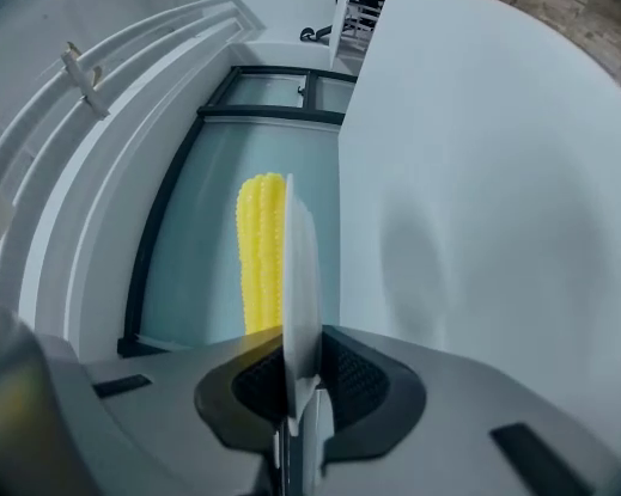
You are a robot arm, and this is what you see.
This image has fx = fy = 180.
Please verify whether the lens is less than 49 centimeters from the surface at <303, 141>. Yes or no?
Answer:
No
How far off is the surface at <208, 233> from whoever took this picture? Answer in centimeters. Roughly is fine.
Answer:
88
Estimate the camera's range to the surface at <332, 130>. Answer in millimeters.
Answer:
1182
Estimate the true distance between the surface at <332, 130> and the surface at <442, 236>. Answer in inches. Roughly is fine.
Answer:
52
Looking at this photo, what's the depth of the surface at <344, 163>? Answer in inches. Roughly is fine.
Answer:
23
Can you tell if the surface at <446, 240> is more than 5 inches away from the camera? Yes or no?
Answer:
Yes
